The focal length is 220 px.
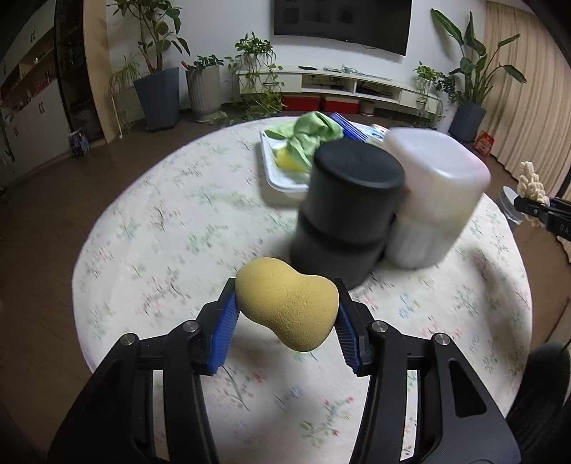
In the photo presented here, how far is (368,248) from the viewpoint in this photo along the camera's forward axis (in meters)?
0.16

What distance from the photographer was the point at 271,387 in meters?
0.14

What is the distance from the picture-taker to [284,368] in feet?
0.48

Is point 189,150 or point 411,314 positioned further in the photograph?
point 189,150

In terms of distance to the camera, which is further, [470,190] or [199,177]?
[199,177]

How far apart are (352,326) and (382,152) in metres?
0.13

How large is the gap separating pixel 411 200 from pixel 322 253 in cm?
8.7

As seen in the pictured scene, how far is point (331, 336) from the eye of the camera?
6.52 inches

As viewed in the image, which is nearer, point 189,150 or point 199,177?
point 199,177

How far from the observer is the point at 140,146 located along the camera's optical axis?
142.2 cm

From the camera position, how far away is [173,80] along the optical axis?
1.37 m

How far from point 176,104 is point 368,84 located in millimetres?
1815

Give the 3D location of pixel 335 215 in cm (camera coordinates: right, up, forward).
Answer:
(3.4, 0.8, 14.2)

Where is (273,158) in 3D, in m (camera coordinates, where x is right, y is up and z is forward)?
(-0.015, 0.103, 0.315)

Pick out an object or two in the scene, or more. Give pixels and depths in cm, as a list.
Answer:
- table [150,250]: 21.6 cm
- black canister [348,211]: 13.5 cm
- green cloth [312,134]: 28.1 cm
- frosted white container [435,200]: 14.4 cm
- yellow gourd-shaped sponge [287,307]: 9.0 cm

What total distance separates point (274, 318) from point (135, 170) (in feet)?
5.04

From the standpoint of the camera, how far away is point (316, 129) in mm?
276

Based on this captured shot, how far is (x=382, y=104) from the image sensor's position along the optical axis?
6.199 ft
